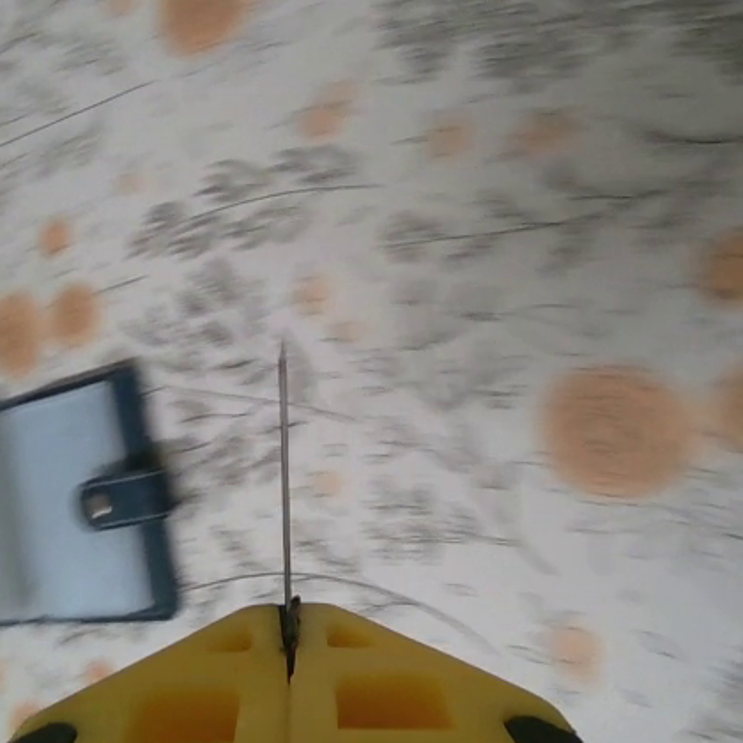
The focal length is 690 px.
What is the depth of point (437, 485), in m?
0.23
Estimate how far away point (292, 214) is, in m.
0.25
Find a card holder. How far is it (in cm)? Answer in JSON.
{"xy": [41, 499], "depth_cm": 31.4}
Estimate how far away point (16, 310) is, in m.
0.33
